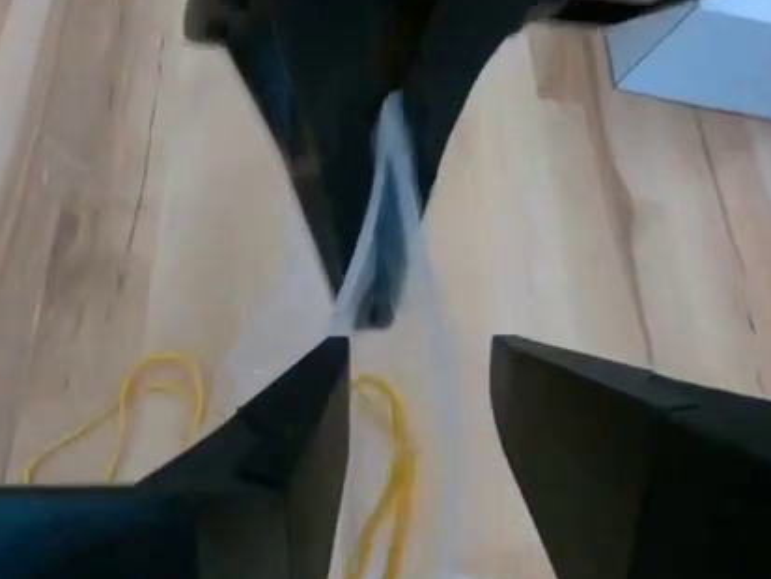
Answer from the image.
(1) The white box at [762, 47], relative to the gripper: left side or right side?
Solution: right
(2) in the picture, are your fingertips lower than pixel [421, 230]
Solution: yes
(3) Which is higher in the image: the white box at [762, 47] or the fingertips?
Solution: the white box at [762, 47]
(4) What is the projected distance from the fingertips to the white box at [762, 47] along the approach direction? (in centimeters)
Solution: 30.4
